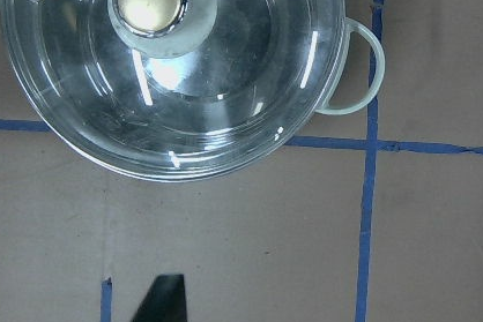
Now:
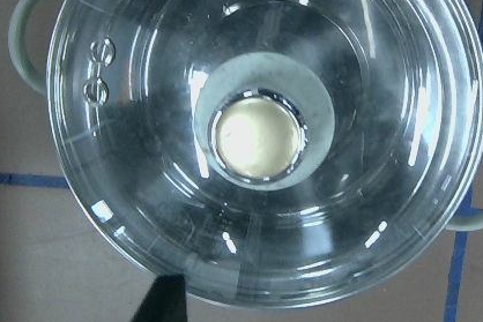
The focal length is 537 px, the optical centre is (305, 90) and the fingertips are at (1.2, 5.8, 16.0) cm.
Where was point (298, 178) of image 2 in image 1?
[188, 43]
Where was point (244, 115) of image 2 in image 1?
out of view
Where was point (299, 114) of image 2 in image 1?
out of view
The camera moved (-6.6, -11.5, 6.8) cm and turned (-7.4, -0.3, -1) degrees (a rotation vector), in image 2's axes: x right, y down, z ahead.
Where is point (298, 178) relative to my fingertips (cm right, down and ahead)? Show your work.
Same point in image 1: (188, 43)
Lens distortion: small
With the camera's turn undone = (188, 43) rotated by (7.4, 0.3, 1) degrees = (190, -30)
Shift in y = -30 - 178 = -208 px
Pixels from centre = -30 - 90 = -120 px
Depth = (focal length * move down - pixels from centre * move ahead) / shift = (537 * (-11.5) - (-120) * 6.8) / (-208) = (-6175.5 - (-816)) / (-208) = -5359.5 / (-208) = 25.8 cm
Right of the camera = (x - centre x) * depth / focal length = (298 - 305) * 25.8 / 537 = -0.3 cm
Down from the camera = (y - centre y) * depth / focal length = (178 - 90) * 25.8 / 537 = 4.2 cm
Offset = (right, down, depth) - fingertips = (-0.3, 4.2, 25.8) - (1.2, 5.8, 16.0) = (-1.5, -1.6, 9.8) cm
Between the fingers? no
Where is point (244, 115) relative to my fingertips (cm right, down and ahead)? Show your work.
Same point in image 1: out of view, so can't triangulate
Depth by eye ~ 23.5 cm
Right of the camera = (x - centre x) * depth / focal length = (244 - 305) * 23.5 / 537 = -2.7 cm
Down from the camera = (y - centre y) * depth / focal length = (115 - 90) * 23.5 / 537 = 1.1 cm
Offset = (right, down, depth) - fingertips = (-2.7, 1.1, 23.5) - (1.2, 5.8, 16.0) = (-3.9, -4.7, 7.5) cm
Between the fingers? no
